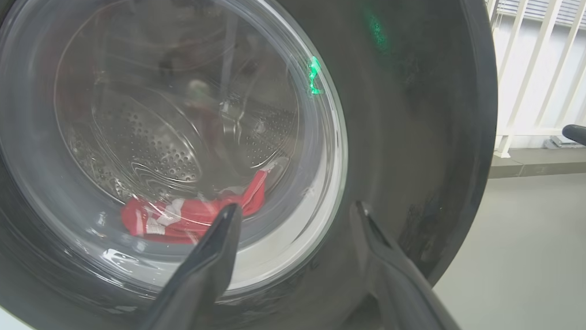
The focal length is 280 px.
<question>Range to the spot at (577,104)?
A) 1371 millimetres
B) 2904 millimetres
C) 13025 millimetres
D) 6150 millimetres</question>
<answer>A)</answer>
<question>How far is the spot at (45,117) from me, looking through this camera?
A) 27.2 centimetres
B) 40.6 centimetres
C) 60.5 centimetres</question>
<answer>A)</answer>
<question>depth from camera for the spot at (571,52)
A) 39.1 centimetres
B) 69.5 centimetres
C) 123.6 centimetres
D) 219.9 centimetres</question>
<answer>C)</answer>
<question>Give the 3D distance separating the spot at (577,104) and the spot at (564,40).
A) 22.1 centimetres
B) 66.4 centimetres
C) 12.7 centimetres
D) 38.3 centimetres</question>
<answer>D)</answer>
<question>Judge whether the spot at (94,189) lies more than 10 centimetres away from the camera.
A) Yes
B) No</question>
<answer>A)</answer>
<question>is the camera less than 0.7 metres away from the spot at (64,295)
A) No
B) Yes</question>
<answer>B)</answer>
